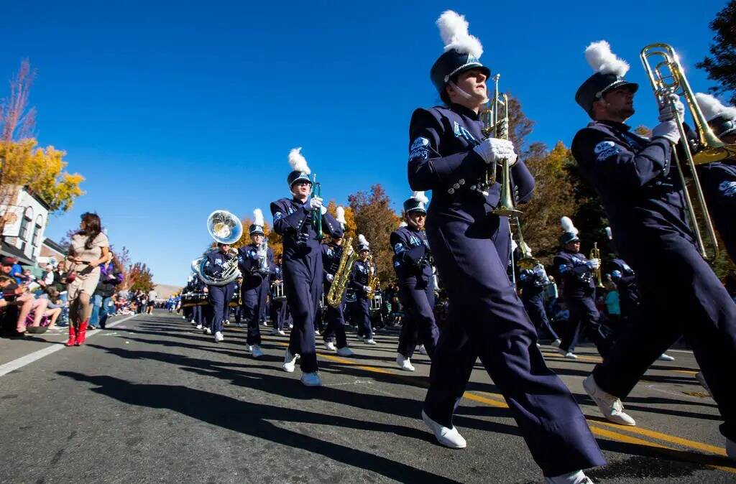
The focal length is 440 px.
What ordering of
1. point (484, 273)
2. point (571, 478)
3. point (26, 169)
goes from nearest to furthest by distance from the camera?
point (571, 478)
point (484, 273)
point (26, 169)

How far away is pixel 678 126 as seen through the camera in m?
2.49

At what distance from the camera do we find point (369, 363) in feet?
19.1

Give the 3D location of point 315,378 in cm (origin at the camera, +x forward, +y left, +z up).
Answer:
(396, 47, -124)

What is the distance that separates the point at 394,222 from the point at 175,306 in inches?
1811

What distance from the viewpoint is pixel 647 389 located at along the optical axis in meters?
4.32

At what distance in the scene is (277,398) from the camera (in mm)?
3385

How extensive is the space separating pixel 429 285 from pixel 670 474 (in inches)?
143

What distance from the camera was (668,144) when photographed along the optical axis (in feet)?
7.91

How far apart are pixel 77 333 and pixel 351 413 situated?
617 centimetres

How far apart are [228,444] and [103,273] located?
429 inches

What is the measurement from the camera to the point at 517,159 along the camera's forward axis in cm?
233

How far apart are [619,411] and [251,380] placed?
3.03m

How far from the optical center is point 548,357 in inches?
274

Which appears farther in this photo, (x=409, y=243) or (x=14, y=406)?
(x=409, y=243)

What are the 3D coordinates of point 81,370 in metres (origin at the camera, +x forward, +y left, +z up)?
(4.51, 2.96, -1.33)

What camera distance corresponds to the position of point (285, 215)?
468 centimetres

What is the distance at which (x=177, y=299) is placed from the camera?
60.0 metres

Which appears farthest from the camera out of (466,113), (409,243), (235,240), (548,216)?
(548,216)

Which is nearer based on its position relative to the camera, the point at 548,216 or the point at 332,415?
the point at 332,415

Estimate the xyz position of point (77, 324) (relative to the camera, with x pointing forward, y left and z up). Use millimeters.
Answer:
(7109, 4741, -1342)

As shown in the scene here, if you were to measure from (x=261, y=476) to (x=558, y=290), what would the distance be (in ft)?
52.0
